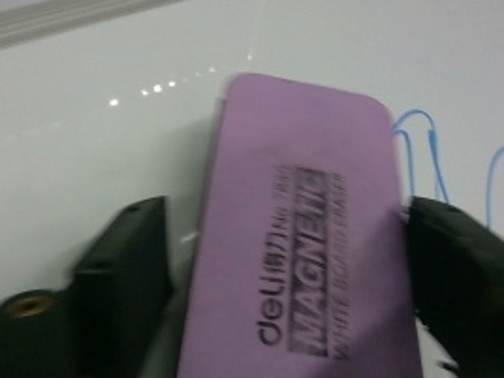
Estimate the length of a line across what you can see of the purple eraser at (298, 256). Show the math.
Actual size ≈ 4.4 cm
Opposite edges: (198, 256), (405, 256)
Size in the image = 405 - 198 = 207 px
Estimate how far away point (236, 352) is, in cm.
7.4
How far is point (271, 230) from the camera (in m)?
0.085
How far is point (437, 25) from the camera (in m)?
0.202
